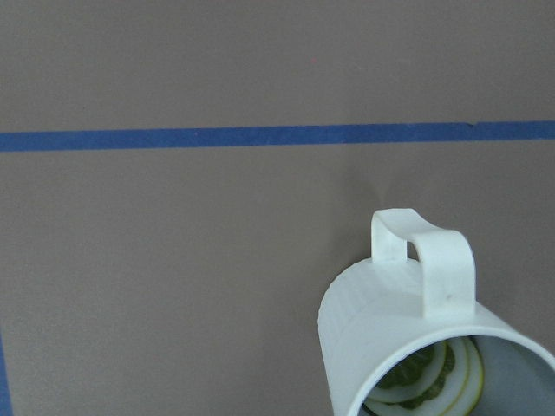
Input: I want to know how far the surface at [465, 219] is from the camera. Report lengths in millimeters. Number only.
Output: 221
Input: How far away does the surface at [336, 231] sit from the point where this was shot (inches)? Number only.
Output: 9
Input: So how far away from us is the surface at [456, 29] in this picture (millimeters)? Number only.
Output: 205
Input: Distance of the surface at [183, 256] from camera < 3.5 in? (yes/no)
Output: No
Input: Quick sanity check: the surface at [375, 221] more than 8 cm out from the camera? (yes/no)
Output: Yes
